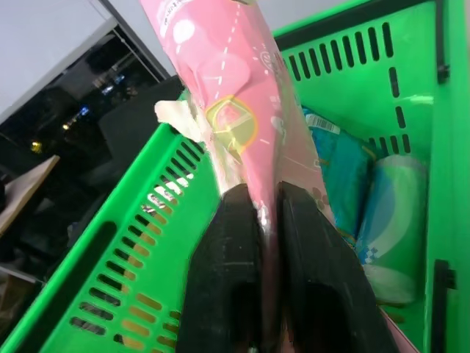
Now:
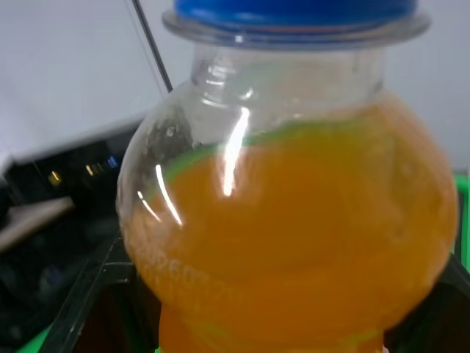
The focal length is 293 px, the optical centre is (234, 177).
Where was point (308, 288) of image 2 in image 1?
out of view
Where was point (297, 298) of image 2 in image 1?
out of view
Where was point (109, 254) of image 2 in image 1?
on the gripper
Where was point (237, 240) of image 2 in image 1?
out of view
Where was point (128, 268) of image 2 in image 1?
on the gripper
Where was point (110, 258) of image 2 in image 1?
on the gripper
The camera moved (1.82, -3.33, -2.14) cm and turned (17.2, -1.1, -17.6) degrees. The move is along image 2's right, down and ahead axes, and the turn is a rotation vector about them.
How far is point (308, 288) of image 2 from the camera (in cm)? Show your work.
Match in image 1: out of view, so can't triangulate
Depth ≈ 6.4 cm
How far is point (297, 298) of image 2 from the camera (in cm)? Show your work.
Match in image 1: out of view, so can't triangulate
Depth ≈ 6.6 cm
